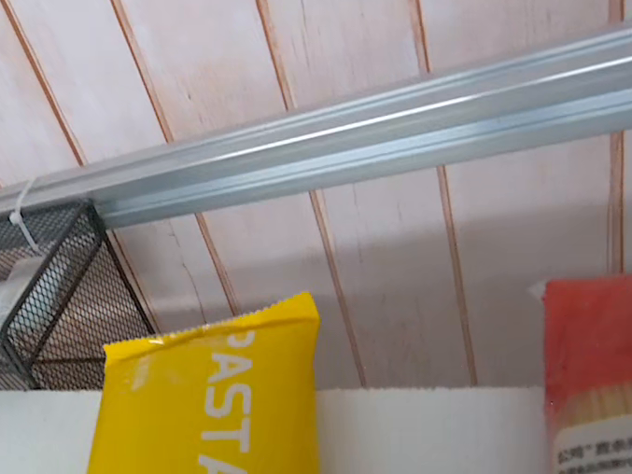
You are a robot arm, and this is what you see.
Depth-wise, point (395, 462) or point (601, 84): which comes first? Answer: point (395, 462)
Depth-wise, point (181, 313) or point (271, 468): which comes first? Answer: point (271, 468)
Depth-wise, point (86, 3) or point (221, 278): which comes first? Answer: point (86, 3)
